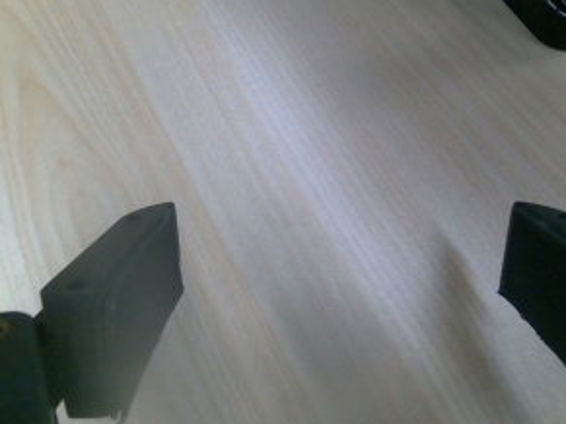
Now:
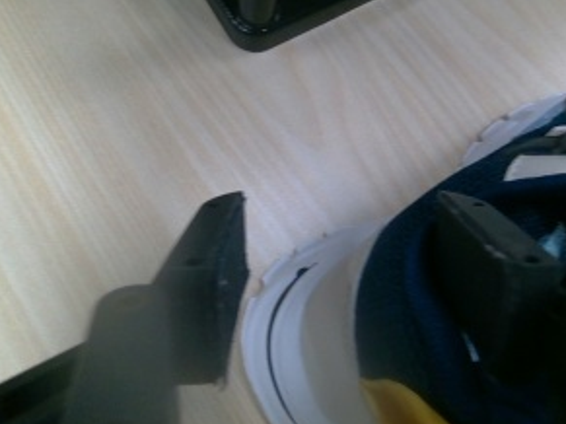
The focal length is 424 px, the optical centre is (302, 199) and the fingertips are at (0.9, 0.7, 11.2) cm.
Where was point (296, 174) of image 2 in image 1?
out of view
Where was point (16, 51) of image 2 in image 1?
[278, 66]
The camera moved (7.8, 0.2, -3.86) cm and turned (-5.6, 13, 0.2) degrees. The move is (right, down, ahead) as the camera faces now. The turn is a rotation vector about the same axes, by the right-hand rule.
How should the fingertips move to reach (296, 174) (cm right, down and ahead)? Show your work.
Match in image 1: out of view, so can't triangulate
Depth: about 18.3 cm
Right of the camera = (x - centre x) * depth / focal length = (296 - 302) * 18.3 / 424 = -0.3 cm
Down from the camera = (y - centre y) * depth / focal length = (174 - 199) * 18.3 / 424 = -1.1 cm
From the fingertips = (right, down, depth) - fingertips = (-0.3, -1.1, 18.3) - (0.9, 0.7, 11.2) = (-1.2, -1.8, 7.1) cm
Between the fingers? no
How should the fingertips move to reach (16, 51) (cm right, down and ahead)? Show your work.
Match in image 1: (278, 66)
Lens distortion: small
Without the rotation = (278, 66) rotated by (5.6, -13, -0.2) degrees = (175, 12)
Parallax in x = 175 - 16 = 159 px
Pixels from centre = 175 - 302 = -127 px
Depth = (focal length * move right - pixels from centre * move ahead) / parallax = (424 * 7.8 - (-127) * (-3.86)) / 159 = (3307.2 - 490.22) / 159 = 2816.98 / 159 = 17.7 cm
Right of the camera: about -12.1 cm
Down from the camera: about -6.3 cm
From the fingertips = (right, down, depth) - fingertips = (-12.1, -6.3, 17.7) - (0.9, 0.7, 11.2) = (-13.0, -7.0, 6.5) cm
Between the fingers? no
